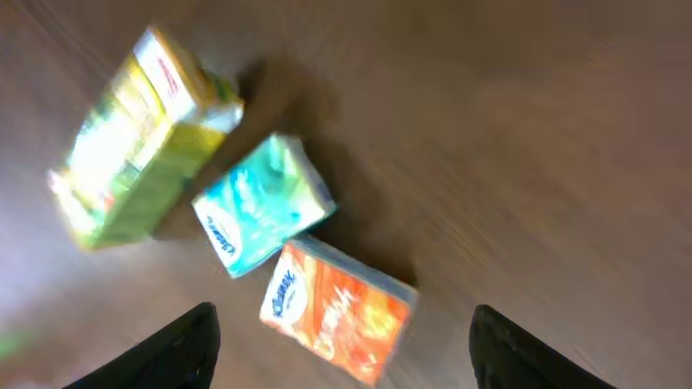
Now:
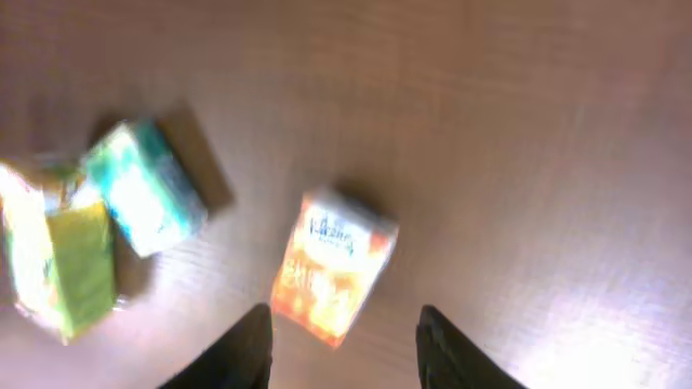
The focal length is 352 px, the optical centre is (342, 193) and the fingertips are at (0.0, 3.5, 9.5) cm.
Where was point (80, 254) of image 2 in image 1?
[166, 172]
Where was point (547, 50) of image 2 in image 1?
out of view
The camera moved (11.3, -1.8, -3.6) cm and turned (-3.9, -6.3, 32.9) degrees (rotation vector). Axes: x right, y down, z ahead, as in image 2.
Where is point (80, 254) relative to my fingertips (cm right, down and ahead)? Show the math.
In image 1: (166, 172)
Lens distortion: small
With the camera's turn undone = (166, 172) rotated by (3.9, 6.3, -32.9) degrees = (220, 235)
Shift in x = 220 - 80 = 140 px
Pixels from centre = 220 - 342 = -122 px
Depth = (focal length * move right - pixels from centre * move ahead) / shift = (352 * 11.3 - (-122) * (-3.6)) / 140 = (3977.6 - 439.2) / 140 = 3538.4 / 140 = 25.3 cm
Right of the camera ~ -19.1 cm
Down from the camera ~ 4.5 cm
Offset = (right, down, depth) - fingertips = (-19.1, 4.5, 25.3) - (0.0, 3.5, 9.5) = (-19.1, 1.0, 15.8) cm
Between the fingers? no
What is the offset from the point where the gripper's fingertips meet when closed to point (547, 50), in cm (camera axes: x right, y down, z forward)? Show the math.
In image 1: out of view, so can't triangulate
Depth ~ 15.8 cm
Right of the camera = (x - centre x) * depth / focal length = (547 - 342) * 15.8 / 352 = 9.2 cm
Down from the camera = (y - centre y) * depth / focal length = (50 - 193) * 15.8 / 352 = -6.4 cm
Offset = (right, down, depth) - fingertips = (9.2, -6.4, 15.8) - (0.0, 3.5, 9.5) = (9.2, -9.9, 6.3) cm
Between the fingers? no
